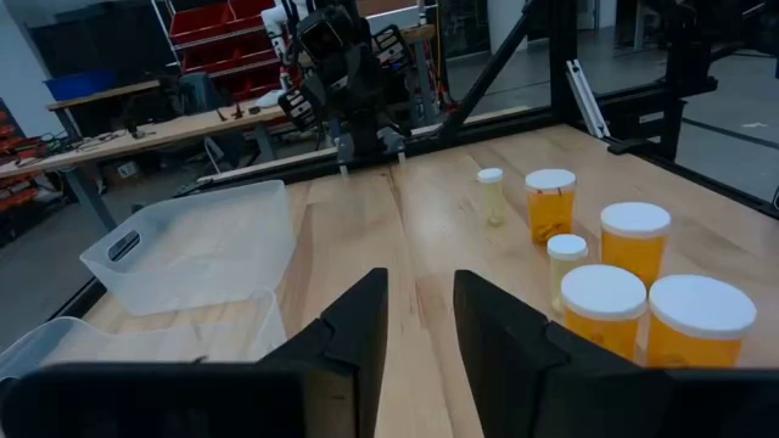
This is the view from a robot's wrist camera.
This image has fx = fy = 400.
[request] If a cover slid in from the right edge of the image, would the white cap at (699, 304) be hidden after or before the small pale bottle at (491, 175)?
[reply] before
[request] Which would be the incorrect pick if the instruction was 'take the one on the left in this view', the small pale bottle at (491, 175) or the white cap at (699, 304)?
[reply] the white cap
